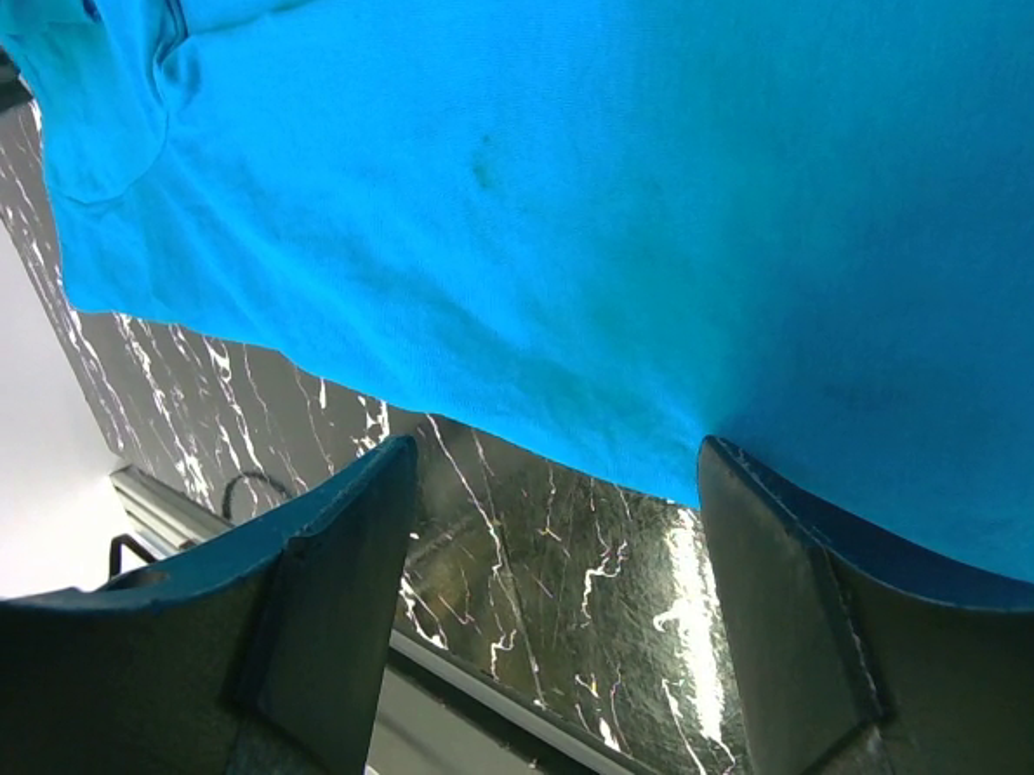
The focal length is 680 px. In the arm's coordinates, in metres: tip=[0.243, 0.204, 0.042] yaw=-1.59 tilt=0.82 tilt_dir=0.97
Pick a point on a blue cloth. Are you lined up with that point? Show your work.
Blue cloth: at (695, 167)
Spot straight below the gripper: (624, 411)
Offset right in the image: about 0.014 m
Offset up in the image: about 0.059 m
Image right, in the arm's axes = (cos(yaw), sin(yaw)) = (cos(-1.59), sin(-1.59)) = (-0.019, -1.000)
Image up, in the arm's axes = (-sin(yaw), cos(yaw)) = (1.000, -0.019)
Move = offset right * image right + offset up * image up = 0.014 * (-0.019, -1.000) + 0.059 * (1.000, -0.019) = (0.059, -0.015) m
Target = tip + move = (0.243, 0.204) + (0.059, -0.015) = (0.302, 0.189) m
Length of the move = sqrt(0.059^2 + (-0.015)^2) = 0.061 m
Lined up (within 0.02 m)? 0.061 >= 0.02, so no
